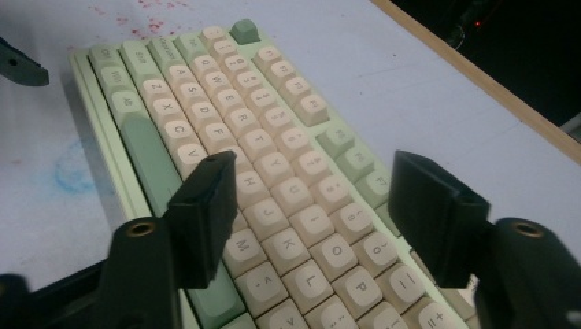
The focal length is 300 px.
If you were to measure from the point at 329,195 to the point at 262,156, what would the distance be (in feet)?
0.140

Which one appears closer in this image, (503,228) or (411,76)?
(503,228)

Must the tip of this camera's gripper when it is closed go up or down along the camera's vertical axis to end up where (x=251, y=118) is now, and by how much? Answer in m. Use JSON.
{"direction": "up", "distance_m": 0.034}

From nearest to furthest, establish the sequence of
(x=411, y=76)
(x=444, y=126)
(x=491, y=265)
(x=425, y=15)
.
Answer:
1. (x=491, y=265)
2. (x=444, y=126)
3. (x=411, y=76)
4. (x=425, y=15)

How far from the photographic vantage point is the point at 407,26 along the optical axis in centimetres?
44.2

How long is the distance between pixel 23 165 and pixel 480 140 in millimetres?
350

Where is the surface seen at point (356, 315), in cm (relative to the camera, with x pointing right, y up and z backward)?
(2.9, -6.5, -12.7)

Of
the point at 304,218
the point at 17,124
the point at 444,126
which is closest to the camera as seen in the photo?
the point at 304,218

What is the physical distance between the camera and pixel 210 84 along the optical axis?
0.192 metres

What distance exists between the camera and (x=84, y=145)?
17.7 cm

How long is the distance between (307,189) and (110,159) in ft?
0.342

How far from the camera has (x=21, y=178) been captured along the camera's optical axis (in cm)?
15.6

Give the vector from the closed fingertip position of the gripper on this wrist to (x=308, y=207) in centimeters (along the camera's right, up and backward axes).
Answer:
(0.1, -1.5, -3.9)

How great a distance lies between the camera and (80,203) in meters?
0.156

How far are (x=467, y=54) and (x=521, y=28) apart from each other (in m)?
0.265

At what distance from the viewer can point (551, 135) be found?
0.340 metres

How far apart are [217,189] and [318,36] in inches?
11.73

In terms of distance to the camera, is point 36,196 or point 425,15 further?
point 425,15

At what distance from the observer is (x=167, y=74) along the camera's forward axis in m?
0.193

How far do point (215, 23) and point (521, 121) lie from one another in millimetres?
344

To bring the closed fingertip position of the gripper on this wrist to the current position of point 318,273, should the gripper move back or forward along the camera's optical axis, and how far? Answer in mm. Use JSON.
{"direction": "forward", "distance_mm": 21}

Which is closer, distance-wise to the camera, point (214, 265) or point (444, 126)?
point (214, 265)

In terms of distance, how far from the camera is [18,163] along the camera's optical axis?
0.161 m

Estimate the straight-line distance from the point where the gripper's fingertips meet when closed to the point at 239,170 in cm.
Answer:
5.7

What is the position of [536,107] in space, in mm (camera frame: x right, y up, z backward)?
(1134, 260, -1358)

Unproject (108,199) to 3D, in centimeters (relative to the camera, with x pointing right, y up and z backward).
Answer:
(-9.8, -1.9, -16.1)

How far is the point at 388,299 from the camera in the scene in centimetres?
13.3
